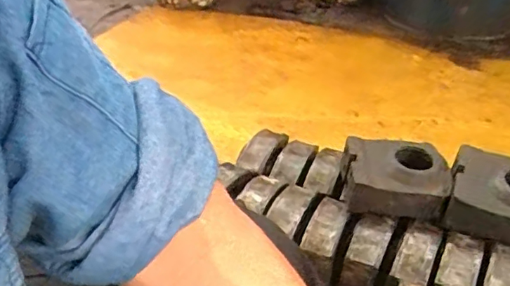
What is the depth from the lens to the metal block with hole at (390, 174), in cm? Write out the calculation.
Opposite edges: (344, 179), (452, 179)
True span parallel to the image plane ~ 20.8 cm
Apparent span = 452 - 344 = 108 px
Focal length ~ 530 px
Depth = focal length * true span / apparent span = 530 * 20.8 / 108 = 102.1 cm
